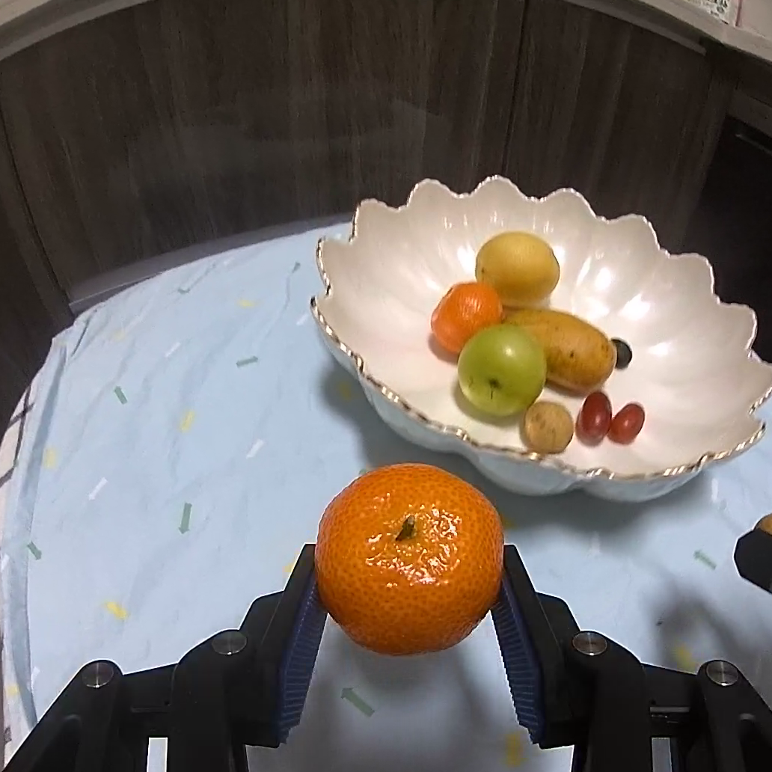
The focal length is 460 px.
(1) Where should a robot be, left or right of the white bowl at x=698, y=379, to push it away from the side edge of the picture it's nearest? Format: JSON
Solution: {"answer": "right"}
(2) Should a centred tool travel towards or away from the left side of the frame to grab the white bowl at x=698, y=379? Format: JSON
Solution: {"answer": "away from"}
